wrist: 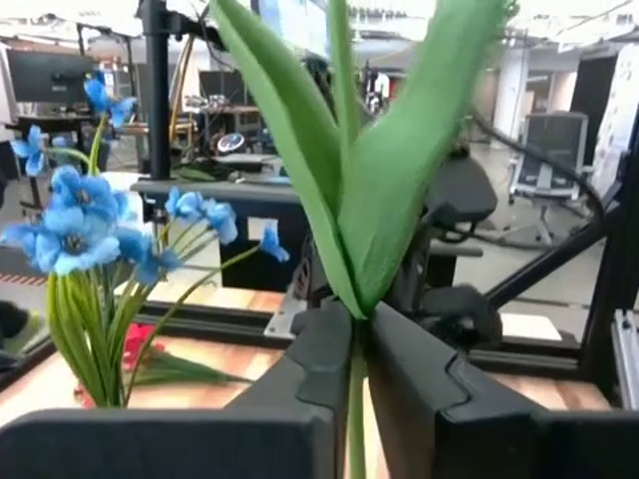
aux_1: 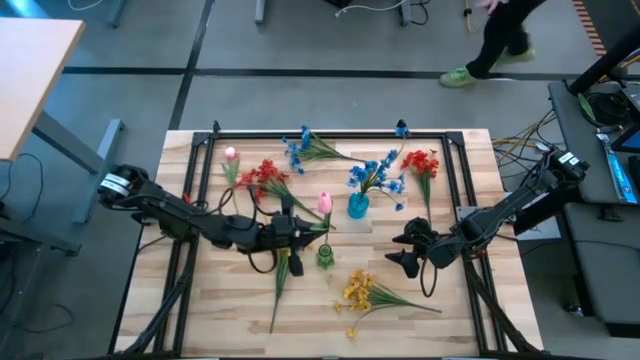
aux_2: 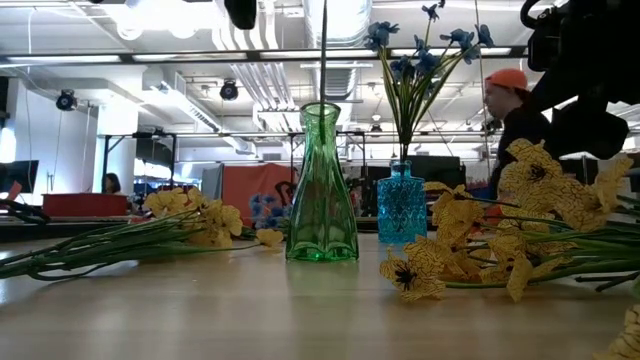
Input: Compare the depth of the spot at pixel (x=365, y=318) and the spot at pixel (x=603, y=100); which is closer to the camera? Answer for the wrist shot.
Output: the spot at pixel (x=365, y=318)
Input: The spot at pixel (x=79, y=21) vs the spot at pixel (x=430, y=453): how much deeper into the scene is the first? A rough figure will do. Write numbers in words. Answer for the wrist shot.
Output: three thousand nine hundred fourteen millimetres
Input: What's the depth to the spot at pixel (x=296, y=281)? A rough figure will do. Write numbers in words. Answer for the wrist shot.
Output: six hundred twelve millimetres
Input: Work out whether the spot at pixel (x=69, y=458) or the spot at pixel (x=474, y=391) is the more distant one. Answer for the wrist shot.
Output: the spot at pixel (x=474, y=391)
